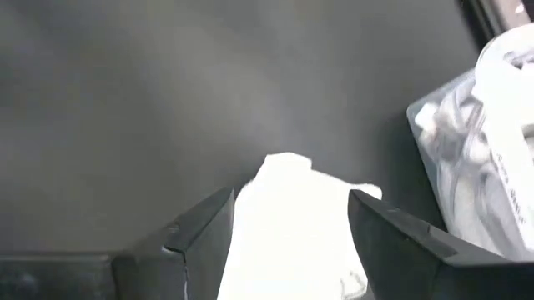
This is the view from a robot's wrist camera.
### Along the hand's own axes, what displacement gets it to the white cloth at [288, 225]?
Right: 0.012 m, down: 0.131 m, forward: 0.163 m

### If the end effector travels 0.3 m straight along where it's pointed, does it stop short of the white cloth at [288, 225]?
No

